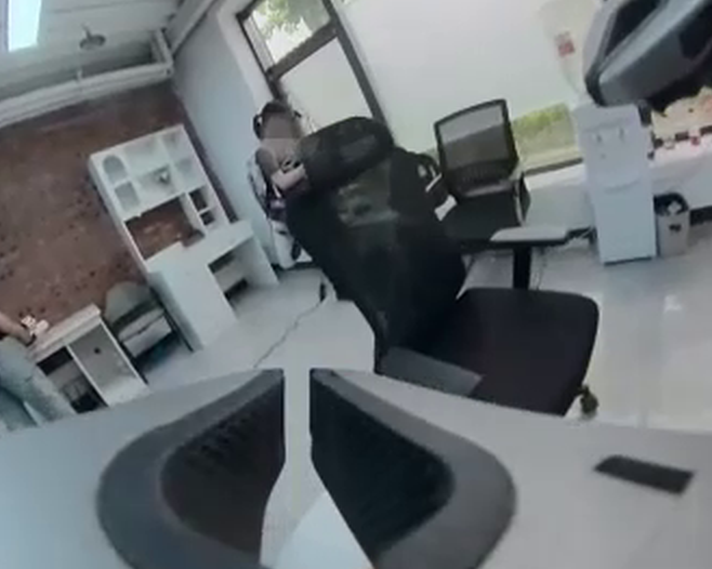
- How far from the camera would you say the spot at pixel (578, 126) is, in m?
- 1.30 m or so.
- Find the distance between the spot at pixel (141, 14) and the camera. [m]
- Roughly 1.77 m.
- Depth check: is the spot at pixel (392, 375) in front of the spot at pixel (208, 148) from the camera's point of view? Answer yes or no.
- yes
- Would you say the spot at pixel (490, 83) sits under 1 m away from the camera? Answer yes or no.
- no
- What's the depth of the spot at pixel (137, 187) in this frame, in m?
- Maybe 2.40 m.
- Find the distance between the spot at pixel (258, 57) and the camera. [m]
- About 2.41 m from the camera.
